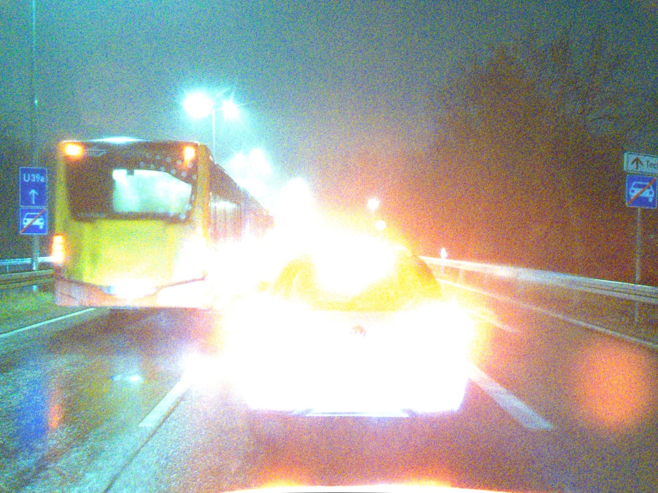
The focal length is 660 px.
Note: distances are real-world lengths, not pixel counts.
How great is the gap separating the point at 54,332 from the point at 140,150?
3.15 m

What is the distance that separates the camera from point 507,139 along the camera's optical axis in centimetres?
2749

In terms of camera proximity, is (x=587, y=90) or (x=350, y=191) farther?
(x=587, y=90)

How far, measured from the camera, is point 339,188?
189 inches

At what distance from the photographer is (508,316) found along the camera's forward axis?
46.3ft

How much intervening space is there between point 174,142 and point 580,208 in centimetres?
2048

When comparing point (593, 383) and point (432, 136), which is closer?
point (593, 383)

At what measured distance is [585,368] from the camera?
8.28m

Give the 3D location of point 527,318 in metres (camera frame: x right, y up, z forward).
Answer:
(4.12, -1.43, 13.81)

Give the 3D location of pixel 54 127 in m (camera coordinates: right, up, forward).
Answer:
(-6.57, 2.73, 15.94)

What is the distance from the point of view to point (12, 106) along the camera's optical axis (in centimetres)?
1534

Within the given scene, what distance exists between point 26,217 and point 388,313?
1345cm

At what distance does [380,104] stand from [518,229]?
33856 mm

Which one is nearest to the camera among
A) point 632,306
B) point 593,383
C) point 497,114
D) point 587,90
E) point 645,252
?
point 593,383

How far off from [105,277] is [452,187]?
3718 centimetres

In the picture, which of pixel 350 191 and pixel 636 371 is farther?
pixel 636 371

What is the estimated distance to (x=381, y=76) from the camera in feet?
15.5

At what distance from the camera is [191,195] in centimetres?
1077

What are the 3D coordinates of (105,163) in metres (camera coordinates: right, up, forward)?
(-3.60, 1.27, 10.69)

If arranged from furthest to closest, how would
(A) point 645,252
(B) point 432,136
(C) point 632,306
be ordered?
(B) point 432,136 > (A) point 645,252 > (C) point 632,306

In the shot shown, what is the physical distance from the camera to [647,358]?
9167 millimetres

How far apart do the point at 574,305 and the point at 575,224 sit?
12440 millimetres

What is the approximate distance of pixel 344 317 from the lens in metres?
4.72
